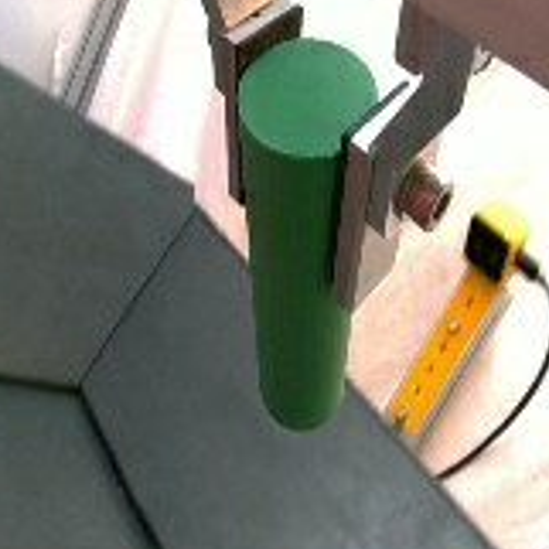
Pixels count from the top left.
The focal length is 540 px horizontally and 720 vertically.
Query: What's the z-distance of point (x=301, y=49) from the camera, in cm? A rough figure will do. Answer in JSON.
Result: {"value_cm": 13}
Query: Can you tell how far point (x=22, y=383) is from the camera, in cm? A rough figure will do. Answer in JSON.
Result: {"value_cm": 46}
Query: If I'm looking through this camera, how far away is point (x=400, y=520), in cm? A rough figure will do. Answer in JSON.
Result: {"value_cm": 41}
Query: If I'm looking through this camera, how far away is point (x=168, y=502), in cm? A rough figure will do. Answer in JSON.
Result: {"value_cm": 42}
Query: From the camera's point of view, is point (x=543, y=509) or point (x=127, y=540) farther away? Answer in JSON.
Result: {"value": "point (x=543, y=509)"}
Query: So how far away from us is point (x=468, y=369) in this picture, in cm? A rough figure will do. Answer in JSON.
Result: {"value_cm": 53}
